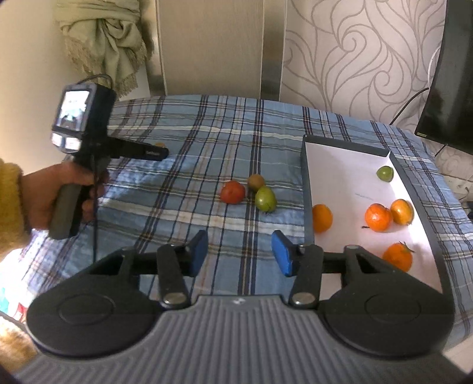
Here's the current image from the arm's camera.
Using only one horizontal arrow key, which one, left or right, walks a crosshair from the orange fruit at pixel (378, 218) onto the green fruit at pixel (265, 199)?
Answer: Left.
Someone meant to say 'the right one' of the orange fruit at pixel (378, 218) and the green fruit at pixel (265, 199), as the camera sees them, but said 'the left one' by mistake. Which did they intend, the orange fruit at pixel (378, 218) or the green fruit at pixel (265, 199)?
Answer: The orange fruit.
